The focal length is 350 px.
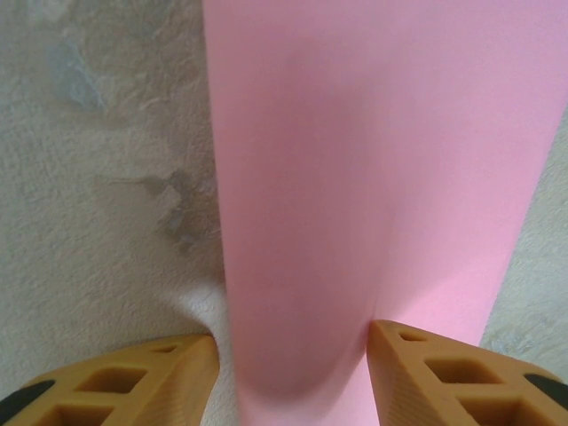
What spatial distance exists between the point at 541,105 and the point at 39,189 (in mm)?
108

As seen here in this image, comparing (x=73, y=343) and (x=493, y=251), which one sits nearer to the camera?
(x=73, y=343)

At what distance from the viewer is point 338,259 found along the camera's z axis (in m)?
0.09

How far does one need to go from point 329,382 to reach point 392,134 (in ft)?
0.26

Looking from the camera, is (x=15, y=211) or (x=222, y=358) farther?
(x=222, y=358)

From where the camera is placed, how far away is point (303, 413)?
0.373 feet

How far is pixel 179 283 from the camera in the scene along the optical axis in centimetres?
7.8

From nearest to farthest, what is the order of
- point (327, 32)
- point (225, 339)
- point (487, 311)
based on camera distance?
point (327, 32)
point (225, 339)
point (487, 311)

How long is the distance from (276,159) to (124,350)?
0.05 meters

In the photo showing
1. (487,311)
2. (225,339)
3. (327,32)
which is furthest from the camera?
(487,311)

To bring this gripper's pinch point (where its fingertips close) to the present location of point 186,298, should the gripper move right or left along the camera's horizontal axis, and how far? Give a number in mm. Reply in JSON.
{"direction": "left", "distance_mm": 23}

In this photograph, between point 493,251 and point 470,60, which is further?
point 493,251

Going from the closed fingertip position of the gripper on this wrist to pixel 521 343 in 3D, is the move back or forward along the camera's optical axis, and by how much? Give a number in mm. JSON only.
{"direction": "forward", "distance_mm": 40}

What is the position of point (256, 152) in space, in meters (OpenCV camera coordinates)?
(-0.005, -0.011, 0.068)

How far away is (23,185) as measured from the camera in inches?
2.33

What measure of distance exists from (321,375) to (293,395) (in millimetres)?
11

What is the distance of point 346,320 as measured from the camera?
0.10m

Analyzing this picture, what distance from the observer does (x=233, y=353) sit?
0.09 meters

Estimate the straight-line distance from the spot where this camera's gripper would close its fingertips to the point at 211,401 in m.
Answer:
0.03

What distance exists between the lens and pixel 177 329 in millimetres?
84

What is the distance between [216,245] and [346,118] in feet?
0.12

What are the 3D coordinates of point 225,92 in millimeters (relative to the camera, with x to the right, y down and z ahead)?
(-10, -21, 61)

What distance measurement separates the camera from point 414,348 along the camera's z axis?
73 mm

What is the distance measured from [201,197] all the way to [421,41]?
2.05 inches

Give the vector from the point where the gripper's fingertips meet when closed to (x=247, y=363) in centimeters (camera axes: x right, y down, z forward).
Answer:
(-1.0, 0.8, 0.2)

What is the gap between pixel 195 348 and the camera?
0.08 metres

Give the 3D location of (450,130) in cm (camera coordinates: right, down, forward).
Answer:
(3.8, -1.8, 7.7)
